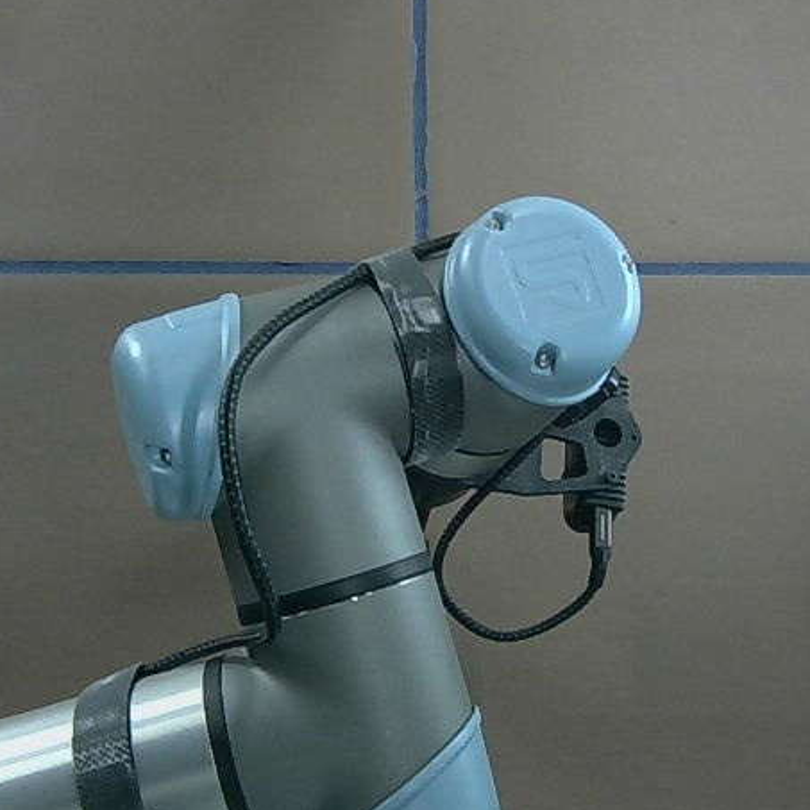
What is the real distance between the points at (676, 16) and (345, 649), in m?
0.705
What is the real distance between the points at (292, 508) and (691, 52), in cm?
66.5
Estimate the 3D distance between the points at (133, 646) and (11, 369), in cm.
21.6
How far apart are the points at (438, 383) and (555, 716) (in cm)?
39.1
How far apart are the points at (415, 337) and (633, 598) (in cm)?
41.1
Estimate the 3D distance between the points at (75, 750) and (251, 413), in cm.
13.3
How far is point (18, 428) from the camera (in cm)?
85.5
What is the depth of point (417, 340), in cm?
45.8
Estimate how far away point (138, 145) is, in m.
0.932
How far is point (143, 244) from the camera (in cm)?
90.0
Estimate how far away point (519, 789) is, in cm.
77.0
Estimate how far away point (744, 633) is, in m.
0.805
